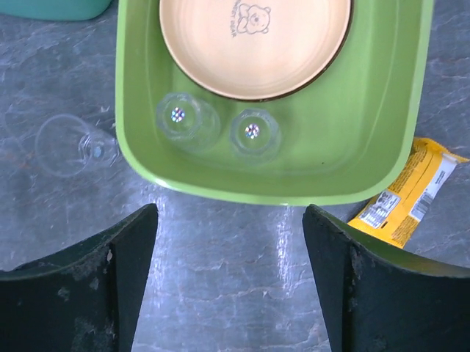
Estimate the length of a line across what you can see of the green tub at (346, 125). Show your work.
Physical size: about 27.7 cm
Edge pixels: (116, 102), (418, 102)
Apparent size = 418 - 116 = 302 px
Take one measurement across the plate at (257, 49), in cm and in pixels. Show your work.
Physical size: about 17.7 cm
Edge pixels: (169, 50), (339, 50)
Apparent size = 339 - 169 = 170 px
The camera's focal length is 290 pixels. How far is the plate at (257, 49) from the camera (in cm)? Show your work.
Depth = focal length * physical size / apparent size = 290 * 17.7 / 170 = 30.2 cm
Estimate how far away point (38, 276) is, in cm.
6.4
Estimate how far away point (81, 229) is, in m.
0.365
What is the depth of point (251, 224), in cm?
34.6
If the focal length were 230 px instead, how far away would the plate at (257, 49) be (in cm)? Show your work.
Depth = focal length * physical size / apparent size = 230 * 17.7 / 170 = 23.9 cm
